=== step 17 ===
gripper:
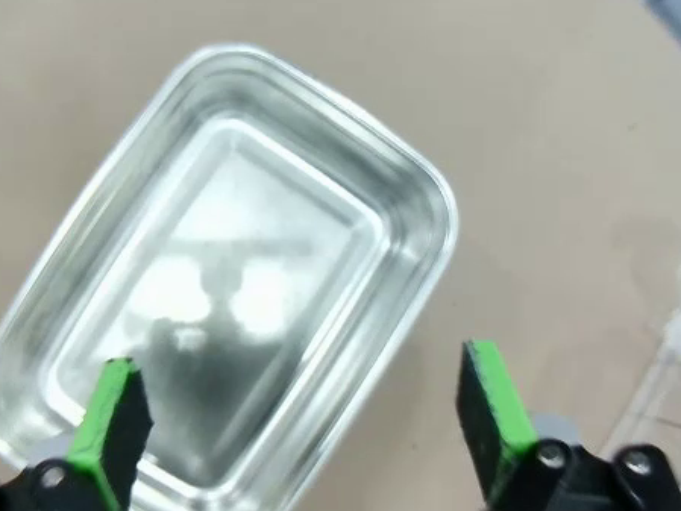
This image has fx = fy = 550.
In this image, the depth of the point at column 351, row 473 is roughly 25.7 cm.
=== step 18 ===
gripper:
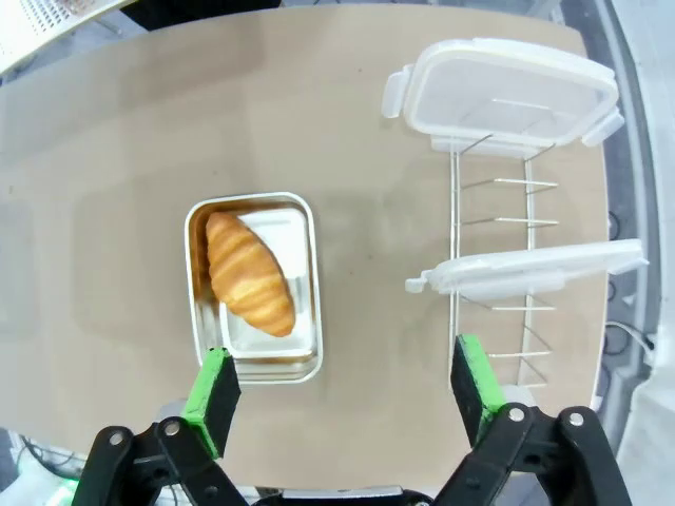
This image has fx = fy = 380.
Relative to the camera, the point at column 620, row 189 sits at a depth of 125.4 cm.
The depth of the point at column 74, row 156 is 40.8 cm.
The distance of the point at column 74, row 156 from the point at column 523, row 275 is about 53.0 cm.
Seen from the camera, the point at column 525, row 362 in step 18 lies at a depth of 41.1 cm.
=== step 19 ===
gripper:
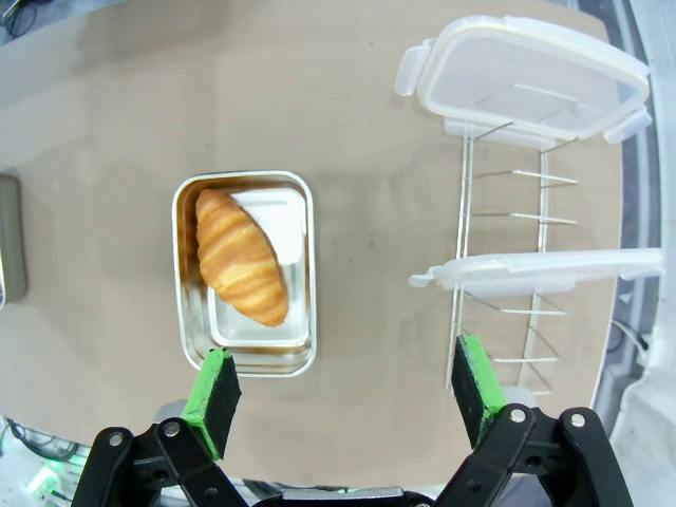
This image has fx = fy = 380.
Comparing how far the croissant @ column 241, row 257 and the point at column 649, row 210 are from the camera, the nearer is the croissant @ column 241, row 257.
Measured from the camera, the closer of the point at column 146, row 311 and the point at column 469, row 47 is the point at column 469, row 47.
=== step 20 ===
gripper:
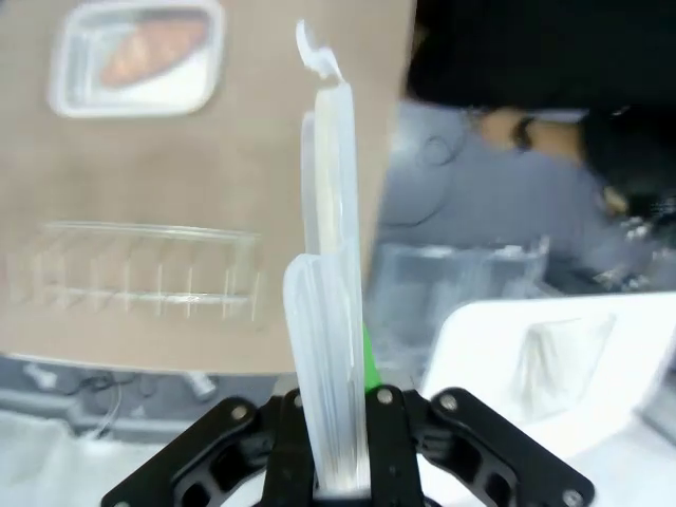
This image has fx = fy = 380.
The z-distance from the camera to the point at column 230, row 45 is 40.7 cm.
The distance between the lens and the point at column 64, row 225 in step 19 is 38.1 cm.
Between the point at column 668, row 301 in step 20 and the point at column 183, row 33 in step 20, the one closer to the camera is the point at column 183, row 33 in step 20.
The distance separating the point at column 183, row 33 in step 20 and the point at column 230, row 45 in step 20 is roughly 6.2 cm.
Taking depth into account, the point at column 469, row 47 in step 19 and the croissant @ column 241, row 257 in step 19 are 25.2 cm apart.
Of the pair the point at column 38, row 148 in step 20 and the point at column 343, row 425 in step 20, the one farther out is the point at column 38, row 148 in step 20.
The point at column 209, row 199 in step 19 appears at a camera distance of 34.8 cm.
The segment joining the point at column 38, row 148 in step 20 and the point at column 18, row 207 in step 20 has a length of 8.7 cm.
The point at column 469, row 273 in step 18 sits 27.3 cm from the camera.
